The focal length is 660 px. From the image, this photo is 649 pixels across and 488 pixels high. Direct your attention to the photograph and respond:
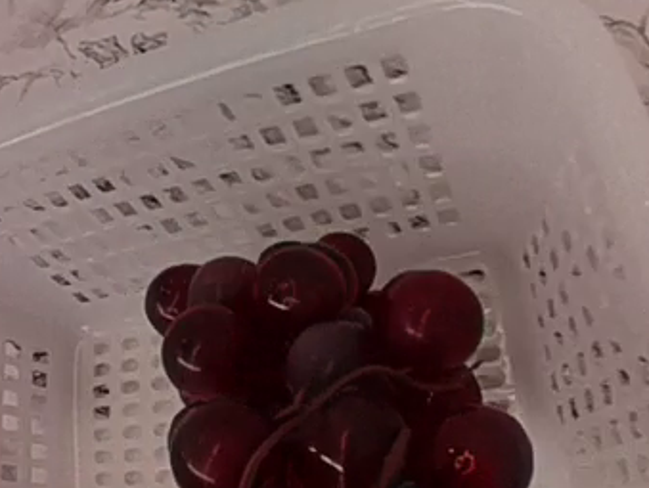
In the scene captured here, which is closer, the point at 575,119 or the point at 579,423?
the point at 575,119

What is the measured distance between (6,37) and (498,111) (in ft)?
1.16

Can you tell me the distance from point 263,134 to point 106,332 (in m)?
0.14

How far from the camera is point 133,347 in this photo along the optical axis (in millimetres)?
277

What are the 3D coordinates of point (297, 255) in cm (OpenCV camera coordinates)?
(-0.6, 0.3, 16.0)

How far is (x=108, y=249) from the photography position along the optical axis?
24.4 centimetres

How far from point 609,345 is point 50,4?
15.37 inches

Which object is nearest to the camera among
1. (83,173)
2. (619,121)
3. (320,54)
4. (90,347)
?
(619,121)

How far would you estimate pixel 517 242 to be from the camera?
0.732ft

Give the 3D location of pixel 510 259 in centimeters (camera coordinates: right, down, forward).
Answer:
(6.6, 0.6, 22.9)

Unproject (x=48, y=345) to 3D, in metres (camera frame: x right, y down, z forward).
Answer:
(-0.123, 0.047, 0.277)

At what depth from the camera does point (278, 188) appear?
0.713 feet

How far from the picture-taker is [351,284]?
16.1 centimetres

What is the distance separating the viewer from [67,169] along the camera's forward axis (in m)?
0.21

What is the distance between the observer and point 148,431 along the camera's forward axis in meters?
0.26

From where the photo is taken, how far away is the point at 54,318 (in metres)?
0.28

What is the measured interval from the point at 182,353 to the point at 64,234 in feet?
0.35

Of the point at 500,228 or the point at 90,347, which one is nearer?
the point at 500,228

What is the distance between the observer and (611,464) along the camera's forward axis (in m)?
0.16

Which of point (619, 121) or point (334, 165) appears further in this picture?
point (334, 165)

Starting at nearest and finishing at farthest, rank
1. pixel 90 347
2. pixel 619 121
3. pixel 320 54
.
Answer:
pixel 619 121 < pixel 320 54 < pixel 90 347

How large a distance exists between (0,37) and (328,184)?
1.022 ft

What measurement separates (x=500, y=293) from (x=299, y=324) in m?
0.10
